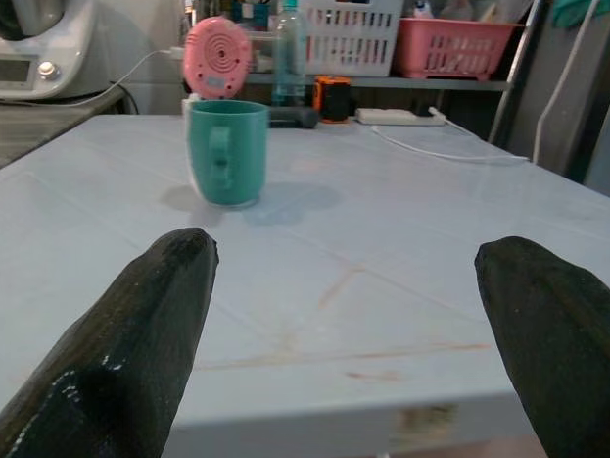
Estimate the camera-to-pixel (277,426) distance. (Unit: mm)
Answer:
188 millimeters
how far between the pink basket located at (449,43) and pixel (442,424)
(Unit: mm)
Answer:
848 millimeters
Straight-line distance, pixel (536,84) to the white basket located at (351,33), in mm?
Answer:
439 millimeters
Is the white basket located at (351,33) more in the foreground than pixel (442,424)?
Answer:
no
